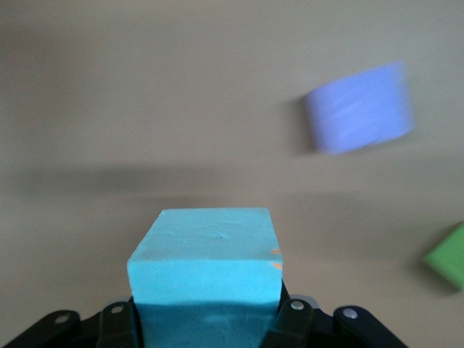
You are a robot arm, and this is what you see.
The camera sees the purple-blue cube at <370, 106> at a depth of nine inches.
